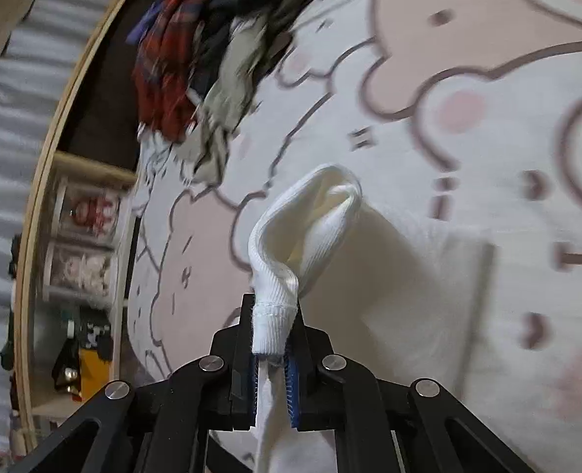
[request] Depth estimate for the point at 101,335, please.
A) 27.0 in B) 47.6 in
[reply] A
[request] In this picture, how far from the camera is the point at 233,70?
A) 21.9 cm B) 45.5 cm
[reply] B
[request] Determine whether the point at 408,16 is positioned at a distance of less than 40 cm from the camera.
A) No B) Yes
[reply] B
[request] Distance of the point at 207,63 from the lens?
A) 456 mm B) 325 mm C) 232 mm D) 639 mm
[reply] A
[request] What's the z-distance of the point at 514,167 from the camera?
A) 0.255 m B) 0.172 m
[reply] B
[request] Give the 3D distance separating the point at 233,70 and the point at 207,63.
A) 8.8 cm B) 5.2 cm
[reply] B
